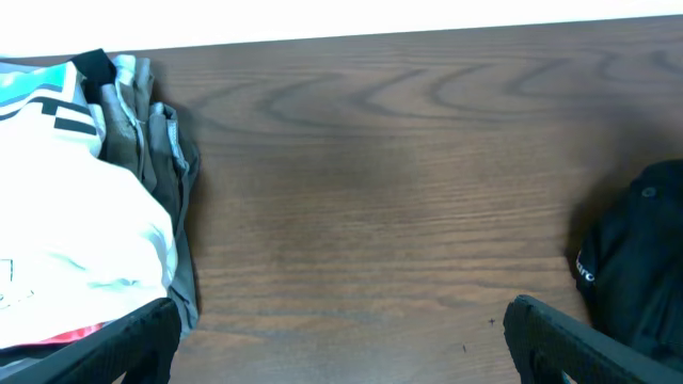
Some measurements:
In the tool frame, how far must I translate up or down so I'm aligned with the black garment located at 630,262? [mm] down 131 millimeters
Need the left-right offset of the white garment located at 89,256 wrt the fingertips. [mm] left 165 millimeters
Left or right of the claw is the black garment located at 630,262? right
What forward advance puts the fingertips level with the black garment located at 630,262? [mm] roughly 193 millimeters
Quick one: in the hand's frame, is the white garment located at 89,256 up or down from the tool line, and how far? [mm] down 64 millimeters
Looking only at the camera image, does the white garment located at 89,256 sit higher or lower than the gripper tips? higher
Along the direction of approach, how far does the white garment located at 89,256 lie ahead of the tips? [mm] roughly 111 millimeters
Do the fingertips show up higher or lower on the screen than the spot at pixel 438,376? higher
